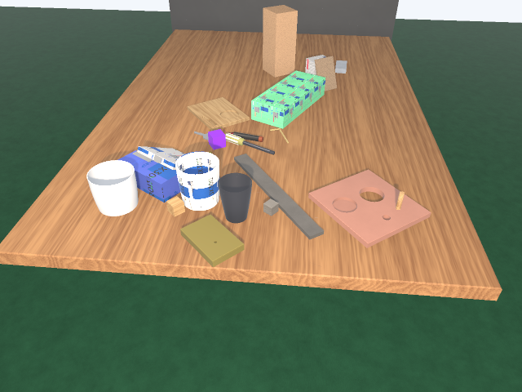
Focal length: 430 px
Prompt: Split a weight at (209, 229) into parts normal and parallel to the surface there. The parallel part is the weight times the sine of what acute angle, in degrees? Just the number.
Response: 0

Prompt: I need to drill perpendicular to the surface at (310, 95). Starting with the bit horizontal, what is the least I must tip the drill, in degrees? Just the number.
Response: 1

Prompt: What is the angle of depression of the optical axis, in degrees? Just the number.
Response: 38

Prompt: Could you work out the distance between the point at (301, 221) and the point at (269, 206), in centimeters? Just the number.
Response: 6

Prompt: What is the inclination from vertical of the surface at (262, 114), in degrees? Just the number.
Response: 0

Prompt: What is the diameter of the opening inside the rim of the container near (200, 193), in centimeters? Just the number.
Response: 7

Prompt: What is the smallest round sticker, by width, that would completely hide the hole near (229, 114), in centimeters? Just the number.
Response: 5

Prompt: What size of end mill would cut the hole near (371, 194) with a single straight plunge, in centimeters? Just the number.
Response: 5

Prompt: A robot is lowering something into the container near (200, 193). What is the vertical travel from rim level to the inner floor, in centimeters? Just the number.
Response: 8

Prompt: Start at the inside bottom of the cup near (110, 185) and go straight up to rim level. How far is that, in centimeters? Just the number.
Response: 6

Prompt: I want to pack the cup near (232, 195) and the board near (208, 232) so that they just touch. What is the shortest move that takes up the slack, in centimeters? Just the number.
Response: 2

